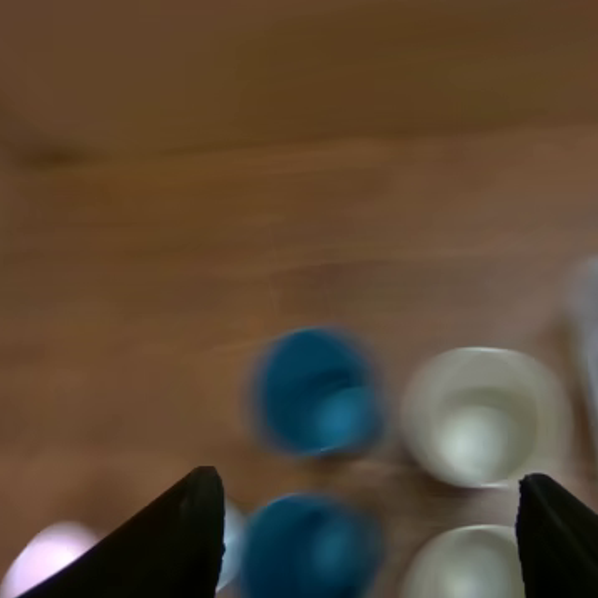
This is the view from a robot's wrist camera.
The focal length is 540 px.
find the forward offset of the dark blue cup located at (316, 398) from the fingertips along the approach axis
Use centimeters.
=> About 34 centimeters
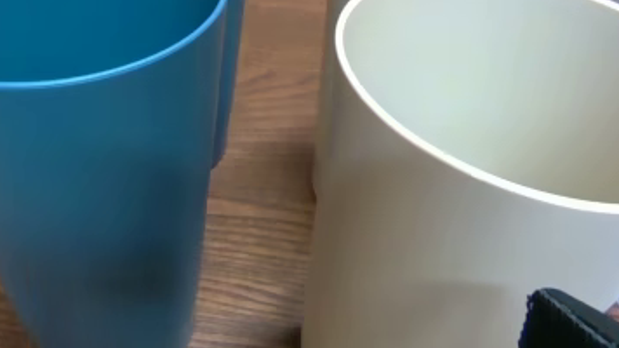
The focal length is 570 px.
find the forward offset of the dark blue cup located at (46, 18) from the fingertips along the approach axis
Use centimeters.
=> About 11 centimeters
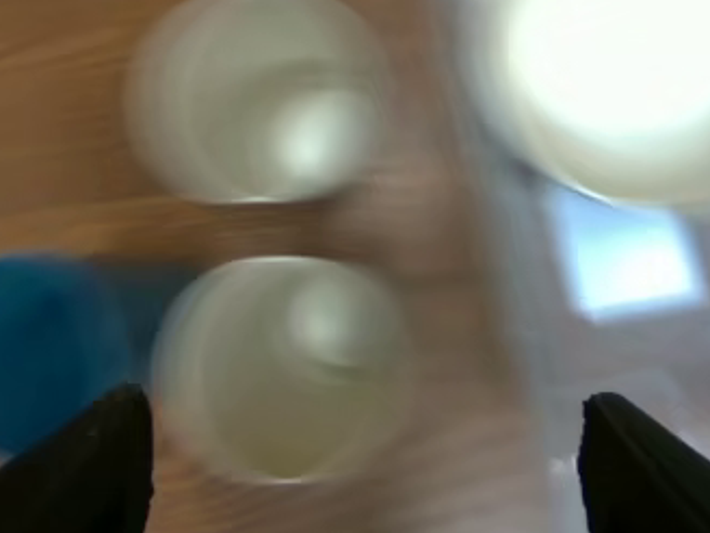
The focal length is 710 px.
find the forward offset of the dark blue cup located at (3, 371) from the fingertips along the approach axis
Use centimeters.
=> About 19 centimeters
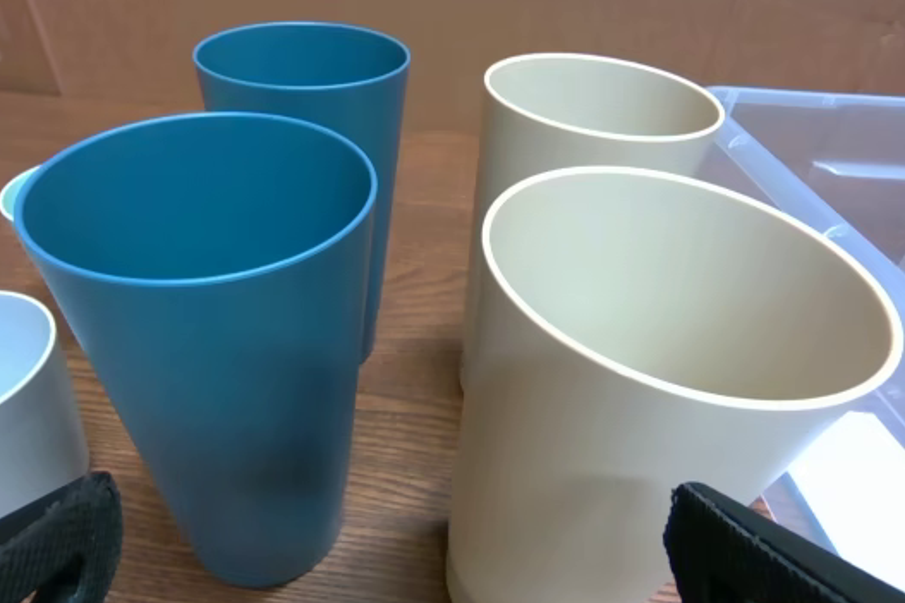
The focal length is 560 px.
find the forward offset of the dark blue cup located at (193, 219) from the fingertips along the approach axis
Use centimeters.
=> About 11 centimeters
